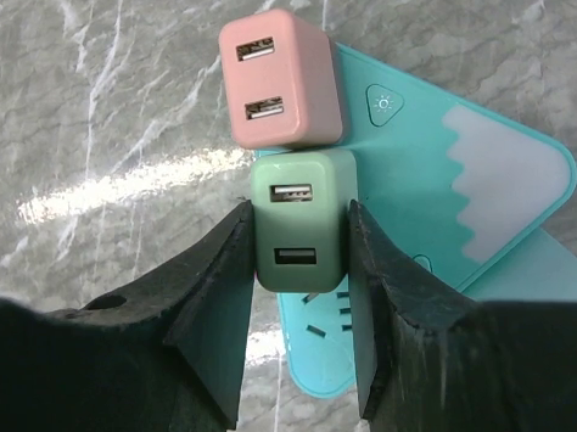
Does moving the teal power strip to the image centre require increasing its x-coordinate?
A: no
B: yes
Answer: A
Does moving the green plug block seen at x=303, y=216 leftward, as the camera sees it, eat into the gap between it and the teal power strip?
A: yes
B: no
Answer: B
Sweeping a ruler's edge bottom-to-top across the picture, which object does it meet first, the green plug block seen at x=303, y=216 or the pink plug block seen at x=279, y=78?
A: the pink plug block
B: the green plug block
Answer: B
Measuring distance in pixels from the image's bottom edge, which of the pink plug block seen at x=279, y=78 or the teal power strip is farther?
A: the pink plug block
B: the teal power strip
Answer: A
